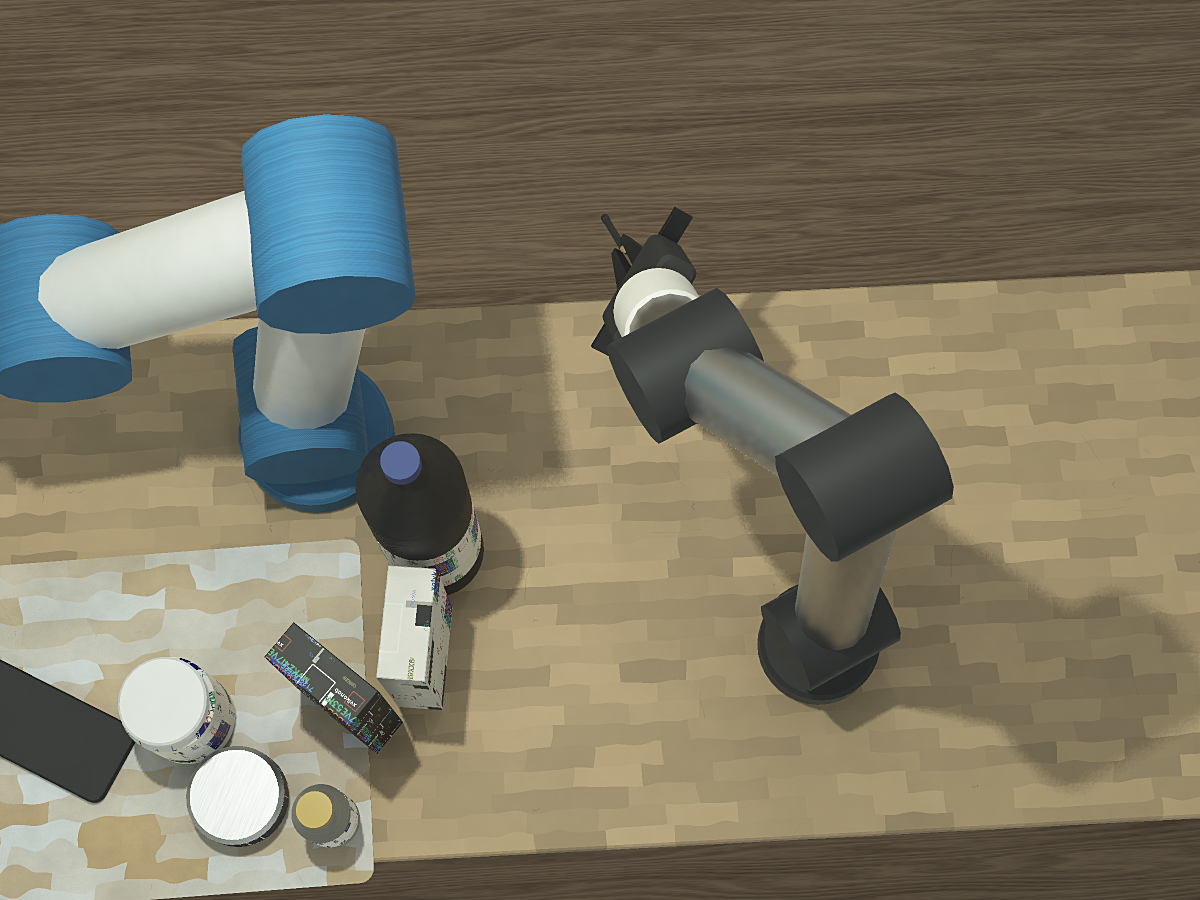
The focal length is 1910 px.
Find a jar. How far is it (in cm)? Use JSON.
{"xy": [176, 710], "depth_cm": 158.9}
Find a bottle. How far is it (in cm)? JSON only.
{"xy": [325, 816], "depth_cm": 157.2}
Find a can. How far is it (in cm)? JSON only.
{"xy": [237, 796], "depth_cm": 165.1}
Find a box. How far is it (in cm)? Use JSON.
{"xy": [414, 638], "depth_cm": 155.1}
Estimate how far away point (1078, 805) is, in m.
1.681
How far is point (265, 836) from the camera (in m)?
1.662
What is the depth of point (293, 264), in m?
1.244
